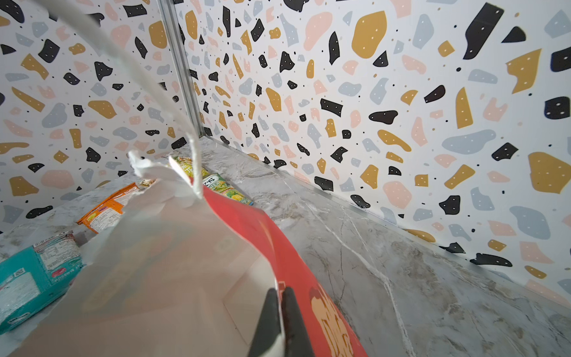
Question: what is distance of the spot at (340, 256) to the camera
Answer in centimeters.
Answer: 41.9 cm.

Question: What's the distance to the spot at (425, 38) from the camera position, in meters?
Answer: 0.325 m.

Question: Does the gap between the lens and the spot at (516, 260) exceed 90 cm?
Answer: No.

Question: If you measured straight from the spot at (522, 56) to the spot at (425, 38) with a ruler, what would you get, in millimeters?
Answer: 113 mm.

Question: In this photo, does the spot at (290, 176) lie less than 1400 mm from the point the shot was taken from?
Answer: Yes.

